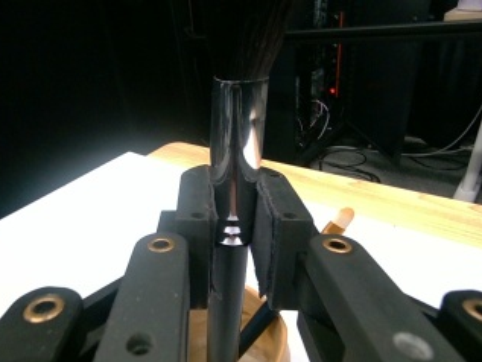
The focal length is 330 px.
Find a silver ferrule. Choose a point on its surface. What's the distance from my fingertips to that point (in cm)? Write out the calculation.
Where the fingertips would meet: at (227, 201), depth ≈ 11.2 cm
Silver ferrule: at (239, 102), depth ≈ 8.1 cm
Ahead = object depth - fingertip depth = 8.1 - 11.2 = -3.1 cm
Right of the fingertips ≈ 0.0 cm
Down from the fingertips ≈ -2.6 cm
Straight-line distance = √(ahead² + right² + down²) = √((-3.1)² + 0.0² + (-2.6)²) = 4.0 cm
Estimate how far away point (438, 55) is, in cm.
143.9
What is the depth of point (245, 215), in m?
0.09
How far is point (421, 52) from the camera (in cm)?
148.3
